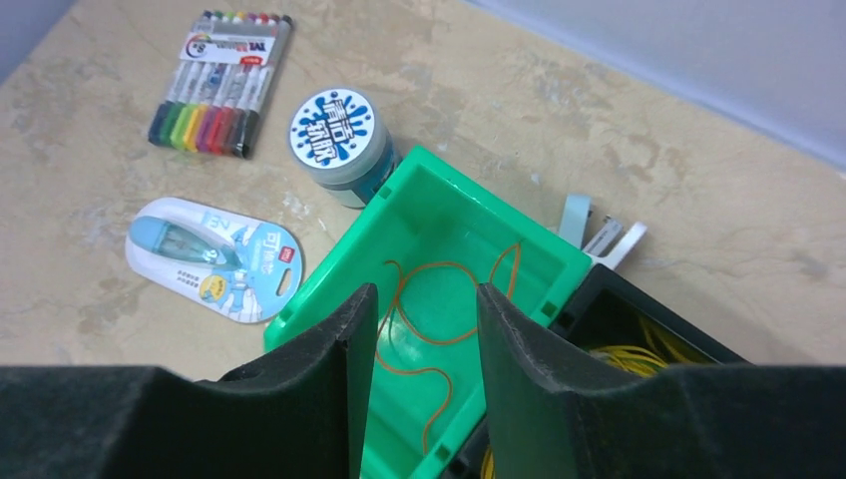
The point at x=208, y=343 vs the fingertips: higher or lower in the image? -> Lower.
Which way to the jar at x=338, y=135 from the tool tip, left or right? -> Left.
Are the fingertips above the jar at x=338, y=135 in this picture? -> No.
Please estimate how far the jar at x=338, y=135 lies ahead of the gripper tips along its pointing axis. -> 14.8 cm.
